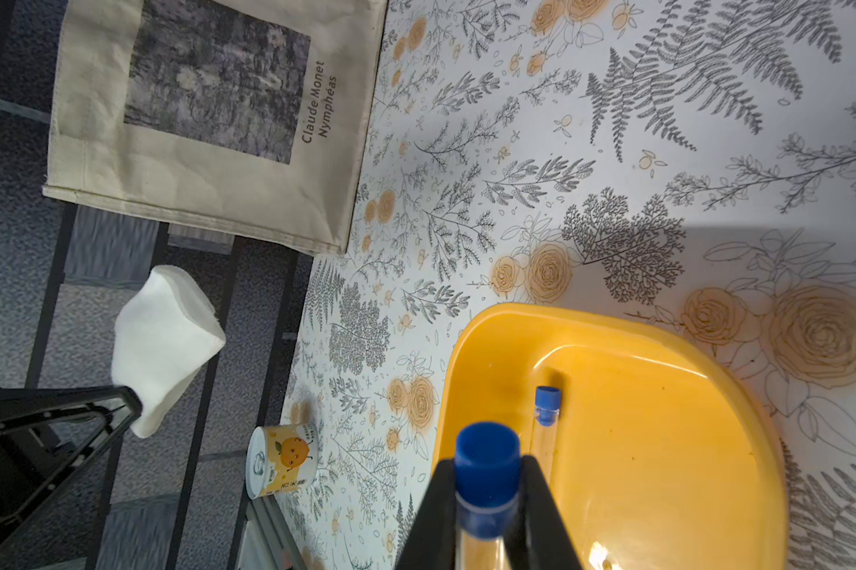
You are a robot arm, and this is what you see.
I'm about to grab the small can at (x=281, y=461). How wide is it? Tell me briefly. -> Something like 8.6 cm.
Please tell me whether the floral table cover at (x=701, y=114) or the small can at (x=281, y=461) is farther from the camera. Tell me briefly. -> The small can.
